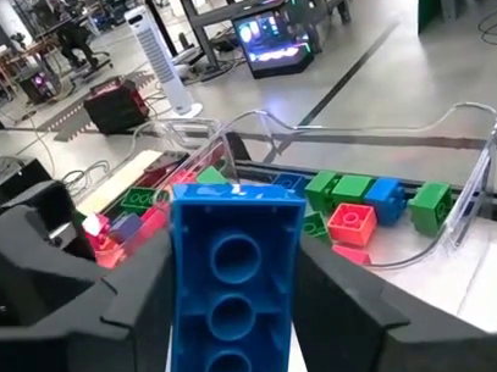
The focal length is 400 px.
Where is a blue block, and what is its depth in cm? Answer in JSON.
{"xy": [384, 196], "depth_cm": 35.5}
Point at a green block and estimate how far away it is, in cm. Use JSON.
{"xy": [319, 189], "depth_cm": 40.5}
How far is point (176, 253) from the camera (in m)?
0.09
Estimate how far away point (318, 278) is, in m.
0.08
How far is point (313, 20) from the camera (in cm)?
316.1
